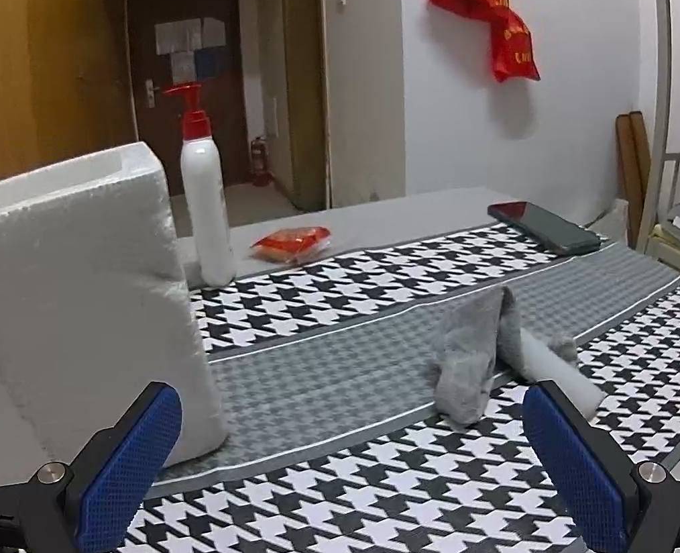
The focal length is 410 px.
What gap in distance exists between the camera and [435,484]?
195 millimetres

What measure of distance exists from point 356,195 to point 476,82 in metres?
0.785

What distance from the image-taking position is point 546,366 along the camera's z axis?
0.245m

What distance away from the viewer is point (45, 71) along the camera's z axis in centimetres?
107.5

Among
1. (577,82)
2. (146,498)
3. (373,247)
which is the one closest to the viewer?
(146,498)

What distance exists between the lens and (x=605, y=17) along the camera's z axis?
1.457 metres

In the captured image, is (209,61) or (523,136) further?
(209,61)

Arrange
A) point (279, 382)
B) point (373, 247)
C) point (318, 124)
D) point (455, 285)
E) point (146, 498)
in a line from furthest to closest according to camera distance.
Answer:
point (318, 124) > point (373, 247) > point (455, 285) > point (279, 382) > point (146, 498)

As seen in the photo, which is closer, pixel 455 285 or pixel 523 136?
pixel 455 285

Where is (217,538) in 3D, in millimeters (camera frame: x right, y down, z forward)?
(-61, 130, 169)

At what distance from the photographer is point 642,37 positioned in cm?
158.7

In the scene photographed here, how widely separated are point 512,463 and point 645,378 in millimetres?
137

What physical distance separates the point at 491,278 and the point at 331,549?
0.302 meters

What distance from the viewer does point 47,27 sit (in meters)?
1.035

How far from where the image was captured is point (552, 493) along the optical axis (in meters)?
0.176

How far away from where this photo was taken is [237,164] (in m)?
3.751

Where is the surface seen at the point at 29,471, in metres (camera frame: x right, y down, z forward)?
(-0.169, 0.107, 0.159)

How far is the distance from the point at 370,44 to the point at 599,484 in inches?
66.74

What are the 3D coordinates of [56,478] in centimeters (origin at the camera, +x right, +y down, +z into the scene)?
(-5.9, 4.2, 6.3)

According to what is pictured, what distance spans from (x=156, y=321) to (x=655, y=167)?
1.482 metres

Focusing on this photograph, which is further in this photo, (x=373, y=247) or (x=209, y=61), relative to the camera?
(x=209, y=61)

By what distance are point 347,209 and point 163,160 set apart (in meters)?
3.465

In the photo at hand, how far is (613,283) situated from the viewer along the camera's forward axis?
0.362 meters
